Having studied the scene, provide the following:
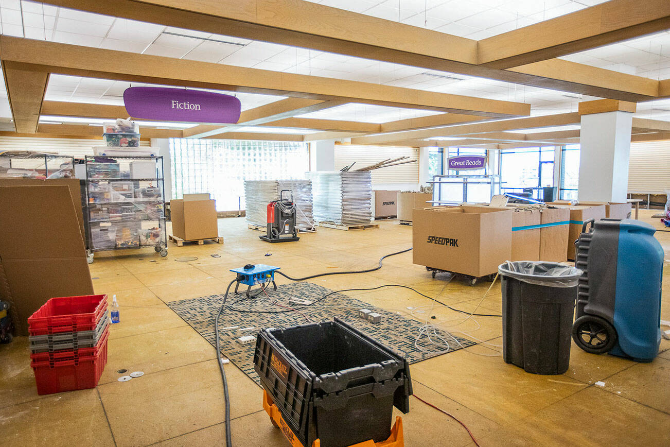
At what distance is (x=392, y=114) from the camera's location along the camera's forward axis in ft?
40.3

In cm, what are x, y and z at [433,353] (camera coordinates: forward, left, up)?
(361, -81, -107)

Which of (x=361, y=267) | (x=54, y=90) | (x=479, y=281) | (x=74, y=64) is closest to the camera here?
(x=74, y=64)

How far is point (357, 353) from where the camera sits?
246 centimetres

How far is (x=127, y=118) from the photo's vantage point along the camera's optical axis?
9258mm

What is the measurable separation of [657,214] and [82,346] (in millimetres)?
18860

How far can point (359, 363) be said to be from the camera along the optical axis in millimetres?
2443

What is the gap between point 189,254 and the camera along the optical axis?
27.5 feet

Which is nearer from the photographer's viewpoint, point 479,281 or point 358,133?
point 479,281

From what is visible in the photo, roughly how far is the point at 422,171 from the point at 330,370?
18643mm

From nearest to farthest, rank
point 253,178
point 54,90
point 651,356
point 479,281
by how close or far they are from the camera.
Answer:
point 651,356
point 479,281
point 54,90
point 253,178

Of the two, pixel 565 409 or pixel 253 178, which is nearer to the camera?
pixel 565 409

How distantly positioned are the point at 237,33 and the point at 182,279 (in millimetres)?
3746

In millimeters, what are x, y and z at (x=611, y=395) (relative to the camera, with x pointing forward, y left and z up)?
(2879, -1825, -1134)

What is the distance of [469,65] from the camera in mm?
4891

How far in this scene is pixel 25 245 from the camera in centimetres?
400

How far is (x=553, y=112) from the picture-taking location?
12320 millimetres

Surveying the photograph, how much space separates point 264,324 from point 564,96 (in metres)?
8.99

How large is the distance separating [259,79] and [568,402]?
5.04 meters

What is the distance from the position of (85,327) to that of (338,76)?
19.7 ft

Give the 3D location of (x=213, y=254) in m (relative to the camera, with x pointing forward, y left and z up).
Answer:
(8.38, 2.34, -0.59)

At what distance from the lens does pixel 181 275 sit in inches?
258

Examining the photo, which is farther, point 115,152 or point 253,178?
point 253,178
